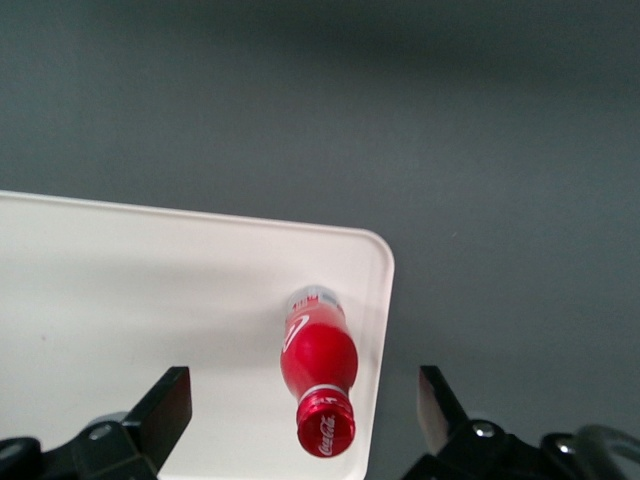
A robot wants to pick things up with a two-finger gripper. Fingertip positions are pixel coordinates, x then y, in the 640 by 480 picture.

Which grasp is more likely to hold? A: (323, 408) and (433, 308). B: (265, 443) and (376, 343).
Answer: B

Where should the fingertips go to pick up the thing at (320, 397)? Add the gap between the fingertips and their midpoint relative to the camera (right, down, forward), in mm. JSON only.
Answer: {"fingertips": [[272, 404], [366, 386]], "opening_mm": 47, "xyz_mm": [-2, 76, 189]}

